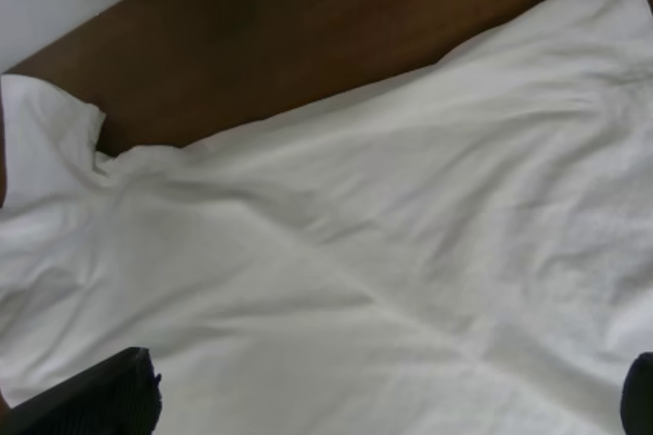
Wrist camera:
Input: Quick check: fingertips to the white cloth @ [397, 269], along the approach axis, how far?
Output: 21.1cm
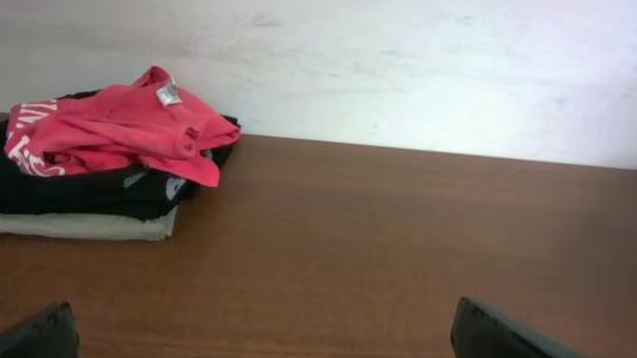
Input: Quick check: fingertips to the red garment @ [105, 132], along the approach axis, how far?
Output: 31.1cm
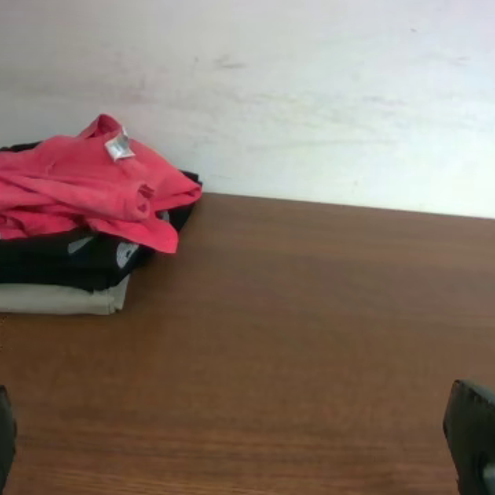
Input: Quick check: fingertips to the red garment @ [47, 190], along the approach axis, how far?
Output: 31.1cm
